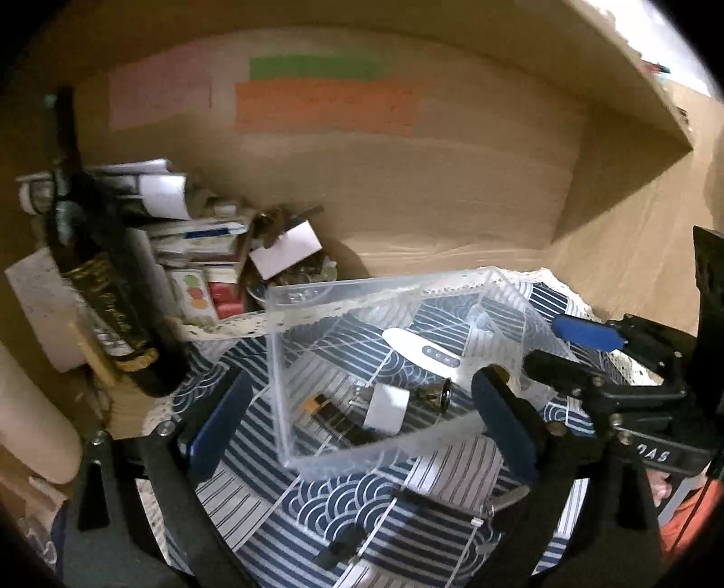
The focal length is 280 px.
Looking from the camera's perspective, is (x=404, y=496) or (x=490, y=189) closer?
(x=404, y=496)

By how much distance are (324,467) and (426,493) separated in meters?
0.091

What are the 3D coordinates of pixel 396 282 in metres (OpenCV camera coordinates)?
(0.035, -0.010, 0.277)

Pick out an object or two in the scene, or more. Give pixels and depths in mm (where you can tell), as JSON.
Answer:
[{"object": "dark wine bottle", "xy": [104, 290]}, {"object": "clear plastic bin", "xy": [398, 362]}, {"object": "blue-and-white patterned cloth", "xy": [344, 507], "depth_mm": 161}, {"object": "white plug adapter", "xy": [385, 407], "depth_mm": 200}]

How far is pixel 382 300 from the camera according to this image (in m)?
0.321

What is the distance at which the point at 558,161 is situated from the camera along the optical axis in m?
0.331

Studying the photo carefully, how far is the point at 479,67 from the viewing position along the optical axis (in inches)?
9.29

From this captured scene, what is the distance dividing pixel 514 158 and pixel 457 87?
139mm

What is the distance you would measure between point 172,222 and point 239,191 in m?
0.100

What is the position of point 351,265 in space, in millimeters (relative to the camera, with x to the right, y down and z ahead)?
(-15, -38, 390)

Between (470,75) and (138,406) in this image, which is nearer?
(138,406)

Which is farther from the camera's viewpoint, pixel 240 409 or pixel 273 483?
pixel 273 483

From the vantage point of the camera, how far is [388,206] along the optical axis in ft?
1.139

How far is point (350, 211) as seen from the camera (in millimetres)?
342

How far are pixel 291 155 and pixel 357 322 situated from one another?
0.207m

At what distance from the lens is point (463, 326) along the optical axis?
0.328 metres

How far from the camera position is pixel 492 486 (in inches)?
6.80

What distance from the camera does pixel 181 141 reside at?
234 mm
